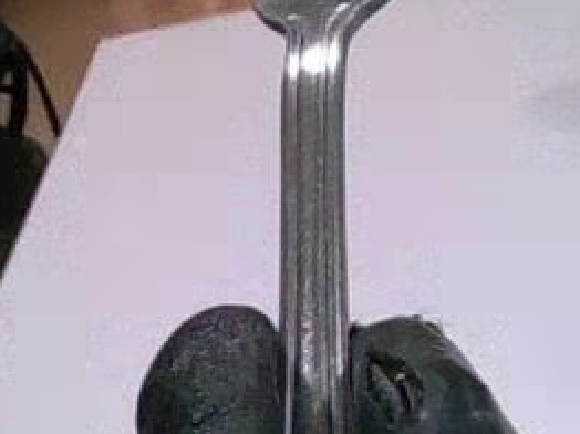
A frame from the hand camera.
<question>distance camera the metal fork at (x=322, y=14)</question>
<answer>12.6 centimetres</answer>
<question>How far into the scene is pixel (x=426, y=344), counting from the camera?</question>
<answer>8.7 centimetres</answer>
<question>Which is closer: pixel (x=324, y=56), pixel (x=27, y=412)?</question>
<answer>pixel (x=324, y=56)</answer>
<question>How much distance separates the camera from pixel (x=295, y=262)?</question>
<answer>10.1 centimetres</answer>
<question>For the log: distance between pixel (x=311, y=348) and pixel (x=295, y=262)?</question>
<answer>1.2 centimetres</answer>
